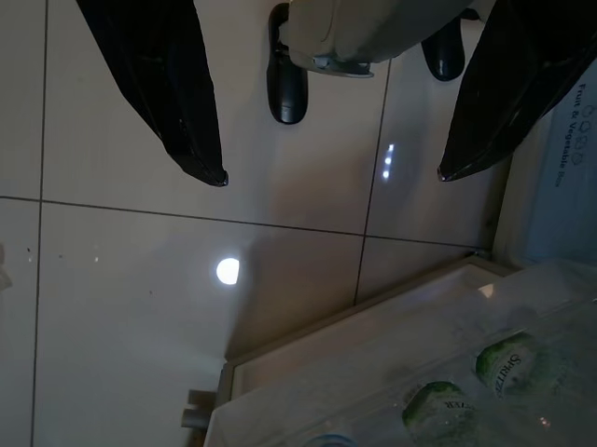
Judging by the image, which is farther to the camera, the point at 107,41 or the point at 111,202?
the point at 111,202

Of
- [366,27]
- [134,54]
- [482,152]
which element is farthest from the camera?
[366,27]

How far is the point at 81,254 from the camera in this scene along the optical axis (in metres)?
0.657

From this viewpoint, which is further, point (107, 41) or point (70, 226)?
point (70, 226)

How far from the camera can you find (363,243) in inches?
27.40

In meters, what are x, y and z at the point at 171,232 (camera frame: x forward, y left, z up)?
(0.669, 0.226, -0.023)

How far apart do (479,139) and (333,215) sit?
59.5 cm

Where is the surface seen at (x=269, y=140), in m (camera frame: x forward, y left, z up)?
(0.653, 0.051, 0.137)

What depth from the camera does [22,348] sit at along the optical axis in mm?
683

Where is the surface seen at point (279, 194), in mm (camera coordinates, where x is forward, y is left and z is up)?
(678, 35, 45)

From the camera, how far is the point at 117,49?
2.66 inches

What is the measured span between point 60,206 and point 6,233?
0.108 m

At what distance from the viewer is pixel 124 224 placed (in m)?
0.654

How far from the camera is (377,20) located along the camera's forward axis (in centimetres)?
20.8

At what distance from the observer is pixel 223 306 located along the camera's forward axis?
69.6 centimetres

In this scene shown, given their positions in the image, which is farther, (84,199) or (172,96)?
(84,199)

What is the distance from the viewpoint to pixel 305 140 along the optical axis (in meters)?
0.659

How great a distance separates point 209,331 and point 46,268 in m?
0.304

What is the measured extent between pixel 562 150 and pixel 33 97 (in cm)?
82.5

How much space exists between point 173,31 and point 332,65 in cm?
26.9

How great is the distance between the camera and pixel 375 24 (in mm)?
211

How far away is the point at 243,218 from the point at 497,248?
0.460 m

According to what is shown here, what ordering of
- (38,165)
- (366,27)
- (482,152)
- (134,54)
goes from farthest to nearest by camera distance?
(38,165) > (366,27) > (482,152) > (134,54)
